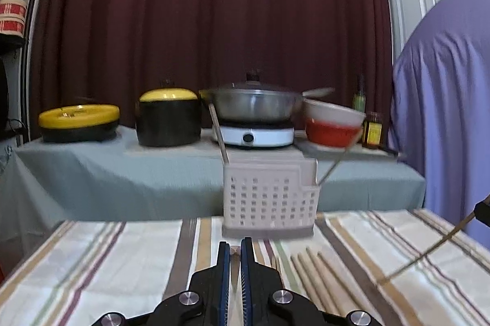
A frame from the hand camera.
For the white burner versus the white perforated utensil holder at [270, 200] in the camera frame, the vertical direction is up.
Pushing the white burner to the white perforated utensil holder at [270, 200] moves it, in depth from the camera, closer
